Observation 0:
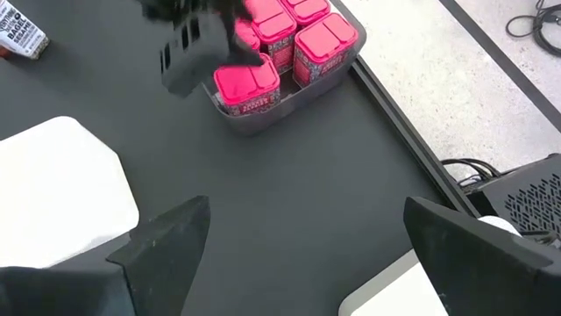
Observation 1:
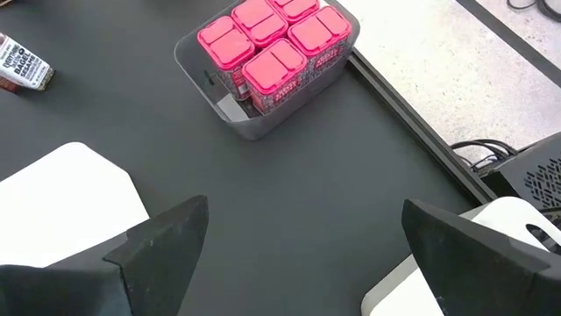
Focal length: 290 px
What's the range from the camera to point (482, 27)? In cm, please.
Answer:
135.9 centimeters
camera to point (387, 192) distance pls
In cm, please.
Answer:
35.4 centimeters
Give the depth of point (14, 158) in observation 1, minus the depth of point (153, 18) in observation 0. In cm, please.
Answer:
17.5 centimeters
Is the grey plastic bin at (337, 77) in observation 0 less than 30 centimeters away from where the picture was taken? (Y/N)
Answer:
N
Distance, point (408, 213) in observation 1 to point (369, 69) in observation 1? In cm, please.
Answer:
31.9 centimeters
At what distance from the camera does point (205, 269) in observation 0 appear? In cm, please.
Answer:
33.6 centimeters
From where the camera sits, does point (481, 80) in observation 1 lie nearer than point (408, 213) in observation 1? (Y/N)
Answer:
N
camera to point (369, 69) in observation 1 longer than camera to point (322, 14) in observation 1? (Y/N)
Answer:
Y
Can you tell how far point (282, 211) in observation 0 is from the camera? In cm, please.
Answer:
35.6 centimeters
